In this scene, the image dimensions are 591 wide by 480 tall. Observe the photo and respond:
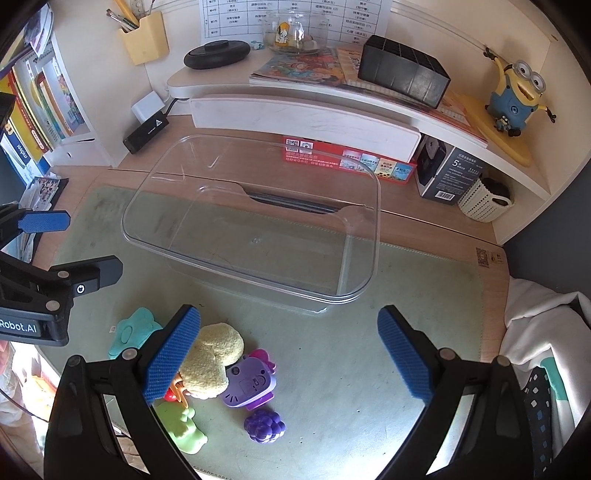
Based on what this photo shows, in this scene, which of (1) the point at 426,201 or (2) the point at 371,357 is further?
(1) the point at 426,201

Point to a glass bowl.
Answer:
[295, 31]

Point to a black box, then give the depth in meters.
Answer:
(404, 74), 0.150 meters

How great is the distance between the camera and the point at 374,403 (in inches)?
7.46

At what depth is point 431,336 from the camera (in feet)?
0.735

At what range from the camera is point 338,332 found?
0.229 m

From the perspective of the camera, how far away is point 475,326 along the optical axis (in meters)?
0.225

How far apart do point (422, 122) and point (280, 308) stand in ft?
0.801

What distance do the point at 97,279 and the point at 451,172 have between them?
1.321 ft

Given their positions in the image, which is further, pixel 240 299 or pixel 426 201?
pixel 426 201

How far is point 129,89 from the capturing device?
11.48 inches

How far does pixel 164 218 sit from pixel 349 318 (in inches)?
10.90

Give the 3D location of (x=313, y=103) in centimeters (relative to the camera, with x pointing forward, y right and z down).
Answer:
(17.8, 2.2, -12.4)

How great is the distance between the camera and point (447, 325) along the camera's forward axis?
230 mm

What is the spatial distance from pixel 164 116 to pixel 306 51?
1.040 feet

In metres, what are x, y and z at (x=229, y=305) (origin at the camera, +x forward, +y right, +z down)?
(0.239, -0.067, 0.072)

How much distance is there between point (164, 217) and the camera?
0.289 metres

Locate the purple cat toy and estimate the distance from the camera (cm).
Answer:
(249, 384), 17.5 cm

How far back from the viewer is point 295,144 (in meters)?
0.311

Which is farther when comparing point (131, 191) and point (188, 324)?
point (131, 191)
